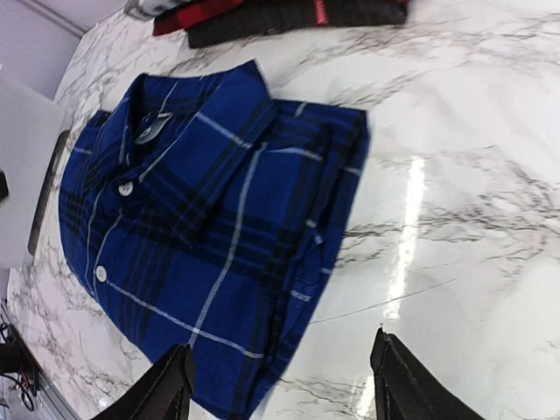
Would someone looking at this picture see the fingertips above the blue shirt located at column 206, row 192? No.
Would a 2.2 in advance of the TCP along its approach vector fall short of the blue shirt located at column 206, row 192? yes
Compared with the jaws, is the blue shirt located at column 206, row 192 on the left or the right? Left.
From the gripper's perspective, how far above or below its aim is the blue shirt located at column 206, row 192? It's 0.6 in up.
